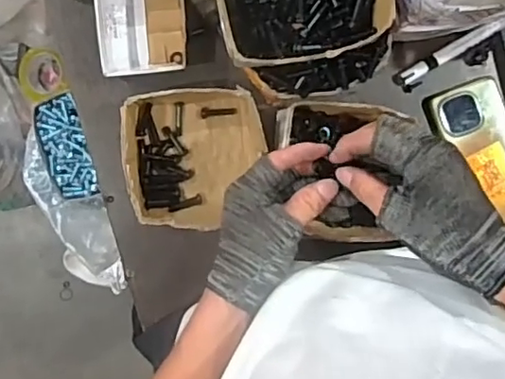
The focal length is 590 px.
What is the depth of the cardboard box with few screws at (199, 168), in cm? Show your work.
Endpoints: (121, 150), (267, 150)
True size ≈ 15.9 cm
Size in the image = 267 - 121 = 146 px
Depth = focal length × true size / size in the image = 590 × 15.9 / 146 = 64.3 cm
